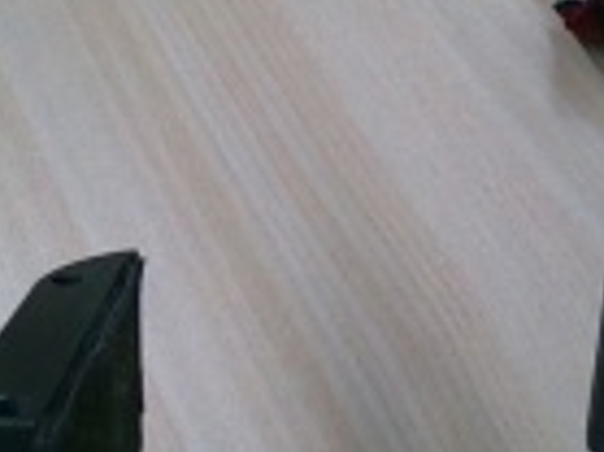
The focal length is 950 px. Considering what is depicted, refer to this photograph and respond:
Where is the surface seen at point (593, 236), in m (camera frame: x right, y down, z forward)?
(0.053, 0.002, 0.173)

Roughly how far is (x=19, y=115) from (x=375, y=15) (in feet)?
0.254

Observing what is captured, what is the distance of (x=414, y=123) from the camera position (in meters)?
0.185

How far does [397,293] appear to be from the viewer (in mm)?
174

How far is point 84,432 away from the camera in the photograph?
0.079 metres

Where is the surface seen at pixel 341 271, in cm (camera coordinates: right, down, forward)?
(0.7, 0.9, 17.7)

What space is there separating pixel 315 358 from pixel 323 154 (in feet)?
0.134

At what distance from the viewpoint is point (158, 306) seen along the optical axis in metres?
0.179

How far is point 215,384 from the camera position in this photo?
0.565 feet

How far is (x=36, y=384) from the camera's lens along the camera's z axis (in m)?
0.075

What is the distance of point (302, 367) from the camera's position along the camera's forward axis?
0.563 feet

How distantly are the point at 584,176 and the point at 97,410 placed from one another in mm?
120

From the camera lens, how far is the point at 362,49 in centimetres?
19.3

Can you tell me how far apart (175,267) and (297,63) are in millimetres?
49

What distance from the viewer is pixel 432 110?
0.186 meters

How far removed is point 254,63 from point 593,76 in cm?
6.7

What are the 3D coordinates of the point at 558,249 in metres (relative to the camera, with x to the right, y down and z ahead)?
(0.046, 0.004, 0.173)

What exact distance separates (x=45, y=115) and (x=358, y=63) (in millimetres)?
66
